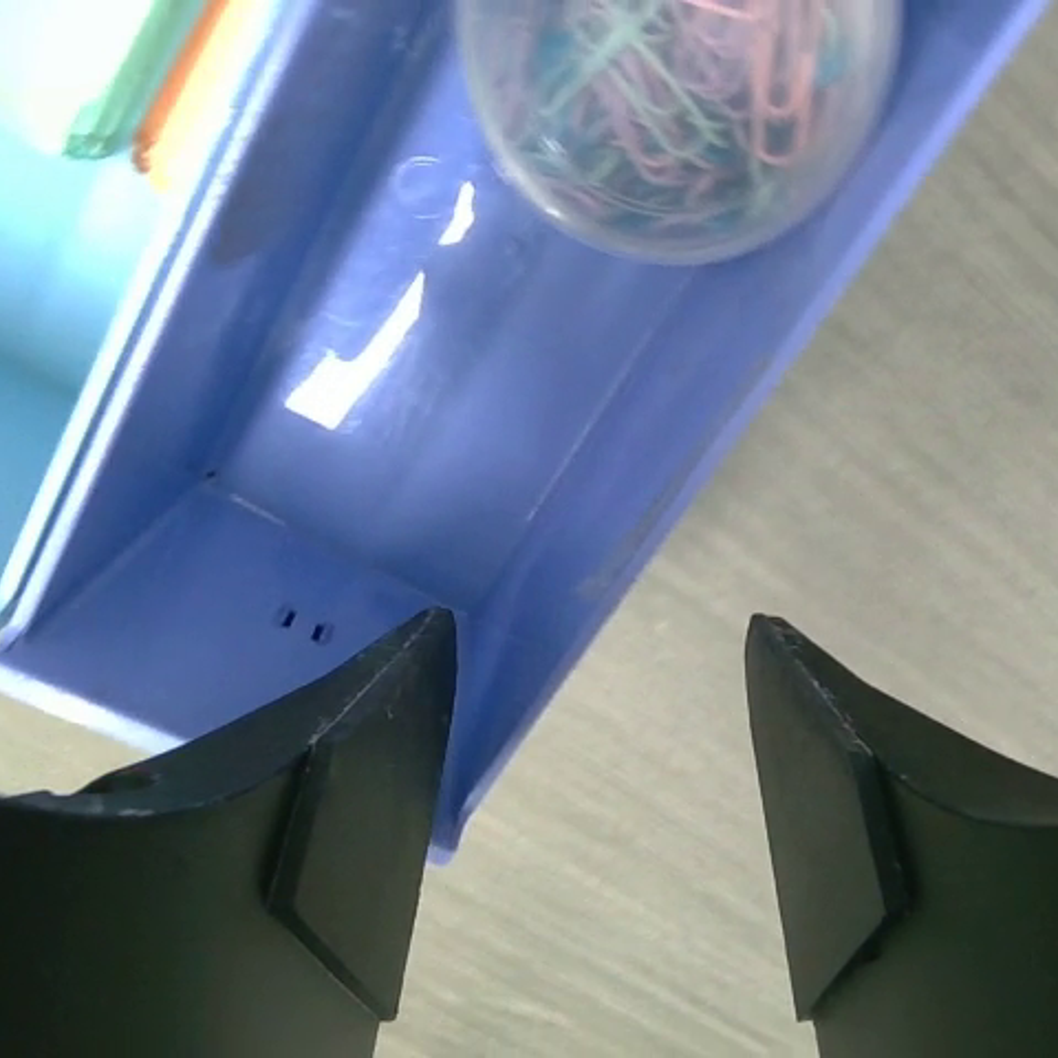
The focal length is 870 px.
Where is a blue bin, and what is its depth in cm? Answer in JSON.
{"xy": [395, 402], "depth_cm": 18.2}
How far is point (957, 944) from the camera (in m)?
0.06
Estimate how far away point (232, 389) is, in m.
0.17
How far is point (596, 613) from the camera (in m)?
0.13
